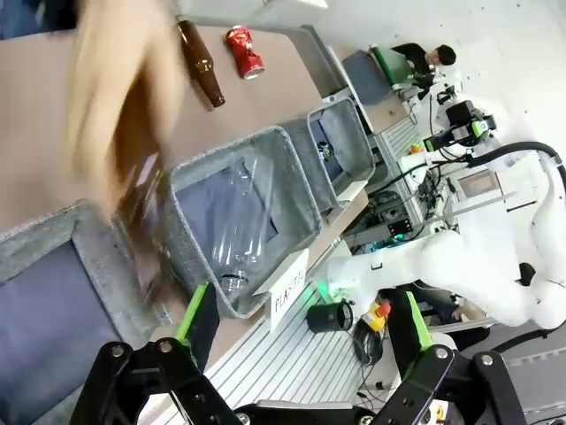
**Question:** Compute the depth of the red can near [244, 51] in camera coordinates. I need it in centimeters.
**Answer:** About 63.4 centimeters from the camera.

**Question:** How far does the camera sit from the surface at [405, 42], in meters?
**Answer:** That's 1.966 meters.

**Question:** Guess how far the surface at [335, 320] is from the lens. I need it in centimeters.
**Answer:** Depth: 72.4 centimeters.

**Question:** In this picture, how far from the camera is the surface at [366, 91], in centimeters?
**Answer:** 126.9 centimeters from the camera.

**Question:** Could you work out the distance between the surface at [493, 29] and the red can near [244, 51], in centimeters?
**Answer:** About 207.5 centimeters.

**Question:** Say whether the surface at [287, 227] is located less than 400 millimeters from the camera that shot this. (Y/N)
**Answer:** N

